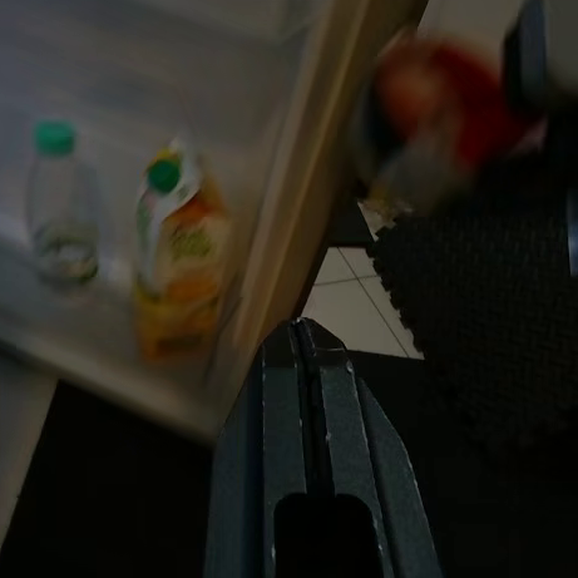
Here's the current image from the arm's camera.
Planning a pinch grasp on the carton: how wide is it? Give it in inches. Just the number.
Answer:
2.6
